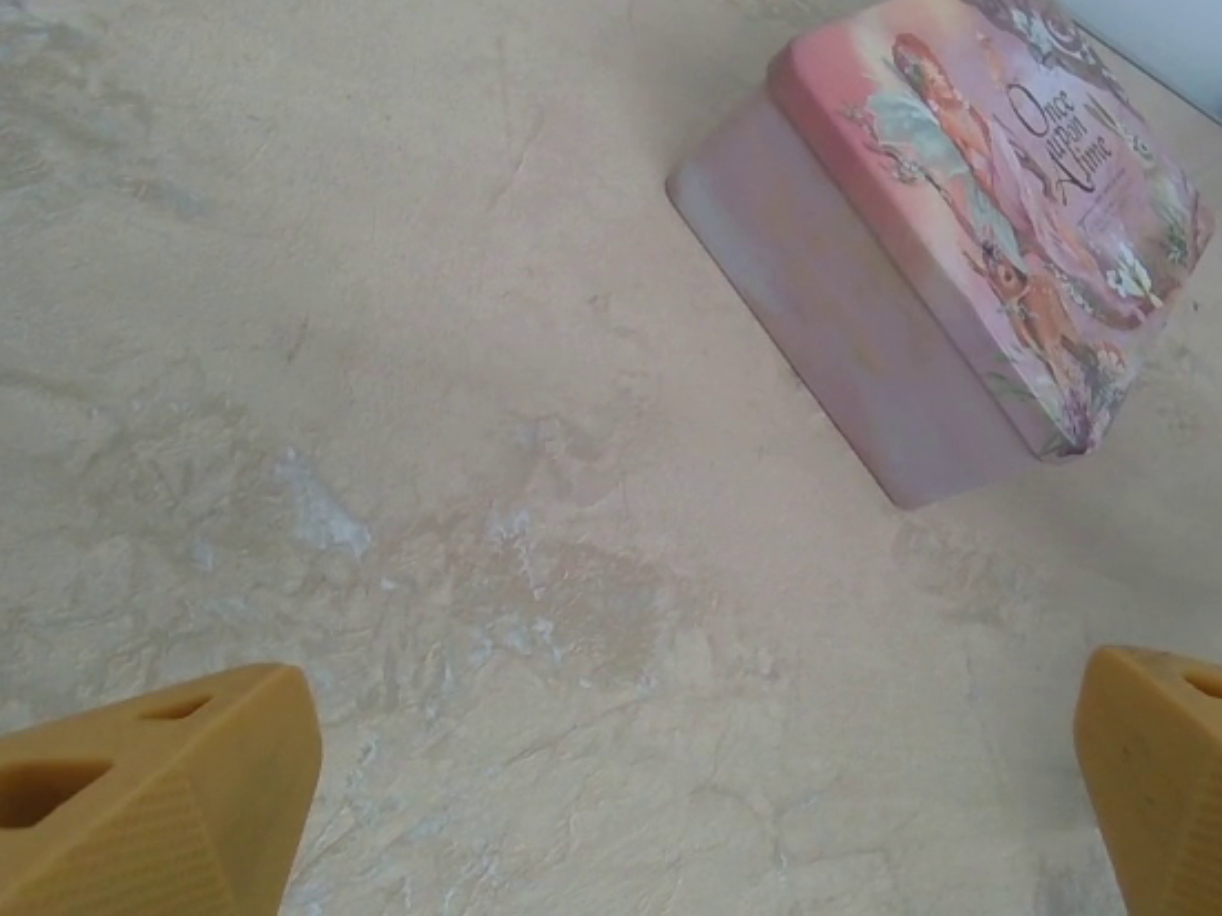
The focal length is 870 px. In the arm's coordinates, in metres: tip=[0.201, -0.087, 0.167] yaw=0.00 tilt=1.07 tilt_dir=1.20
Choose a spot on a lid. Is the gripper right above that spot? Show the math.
Lid: pixel (1003, 167)
Spot straight below the gripper: (332, 774)
Error right in the picture ~ 0.194 m
Error up in the picture ~ 0.226 m
Picture right, in the arm's axes = (cos(yaw), sin(yaw)) = (cos(0.00), sin(0.00)) = (1.000, 0.000)
Picture up, in the arm's axes = (-sin(yaw), cos(yaw)) = (0.000, 1.000)
Move = error right * picture right + error up * picture up = 0.194 * (1.000, 0.000) + 0.226 * (0.000, 1.000) = (0.194, 0.226) m
Target = tip + move = (0.201, -0.087) + (0.194, 0.226) = (0.395, 0.139) m
Length of the move = sqrt(0.194**2 + 0.226**2) = 0.298 m
Lined up (within 0.02 m)? 0.298 >= 0.02, so no
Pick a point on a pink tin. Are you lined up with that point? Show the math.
Pink tin: pixel (943, 207)
Spot straight below the gripper: (332, 774)
Error right in the picture ~ 0.151 m
Error up in the picture ~ 0.185 m
Picture right, in the arm's axes = (cos(yaw), sin(yaw)) = (cos(0.00), sin(0.00)) = (1.000, 0.000)
Picture up, in the arm's axes = (-sin(yaw), cos(yaw)) = (0.000, 1.000)
Move = error right * picture right + error up * picture up = 0.151 * (1.000, 0.000) + 0.185 * (0.000, 1.000) = (0.151, 0.185) m
Target = tip + move = (0.201, -0.087) + (0.151, 0.185) = (0.352, 0.098) m
Length of the move = sqrt(0.151**2 + 0.185**2) = 0.239 m
Lined up (within 0.02 m)? 0.239 >= 0.02, so no
